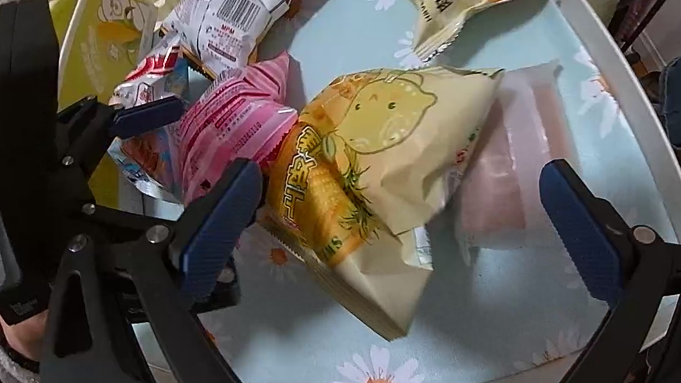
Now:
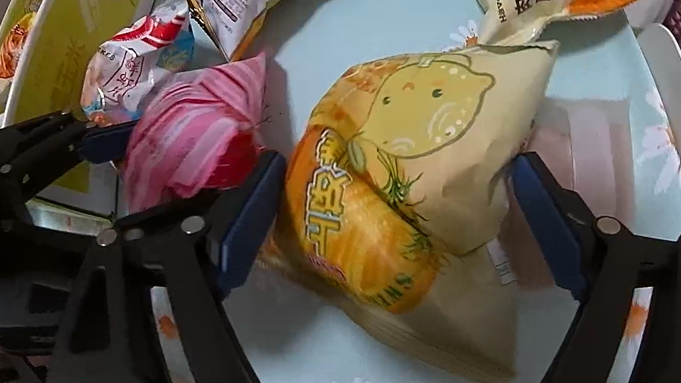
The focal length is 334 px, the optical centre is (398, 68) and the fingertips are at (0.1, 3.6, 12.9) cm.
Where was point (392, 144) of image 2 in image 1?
[355, 142]
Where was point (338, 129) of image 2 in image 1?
[317, 126]
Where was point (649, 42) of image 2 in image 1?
[569, 9]
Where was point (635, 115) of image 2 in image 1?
[568, 73]
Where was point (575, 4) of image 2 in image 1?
out of view
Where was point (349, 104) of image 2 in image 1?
[330, 107]
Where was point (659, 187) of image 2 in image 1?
[603, 132]
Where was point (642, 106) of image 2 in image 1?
[572, 64]
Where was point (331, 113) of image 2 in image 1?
[314, 113]
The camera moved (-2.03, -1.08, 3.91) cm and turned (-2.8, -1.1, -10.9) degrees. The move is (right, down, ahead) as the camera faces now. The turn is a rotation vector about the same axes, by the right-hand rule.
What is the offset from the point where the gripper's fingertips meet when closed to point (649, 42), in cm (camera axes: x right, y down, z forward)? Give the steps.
In image 1: (569, 9)
Lens distortion: too large to triangulate
Estimated depth ≈ 14.0 cm
Right of the camera ≈ 13.4 cm
Down from the camera ≈ -1.4 cm
Offset = (right, down, depth) - fingertips = (13.4, -1.4, 14.0) - (0.1, 3.6, 12.9) = (13.3, -5.0, 1.1) cm
Is that point where the fingertips would close? no
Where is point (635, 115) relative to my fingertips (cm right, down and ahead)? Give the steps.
In image 1: (568, 73)
Lens distortion: too large to triangulate
Estimated depth ≈ 14.0 cm
Right of the camera ≈ 12.3 cm
Down from the camera ≈ 2.5 cm
Offset = (right, down, depth) - fingertips = (12.3, 2.5, 14.0) - (0.1, 3.6, 12.9) = (12.2, -1.1, 1.1) cm
Is that point where the fingertips would close? no
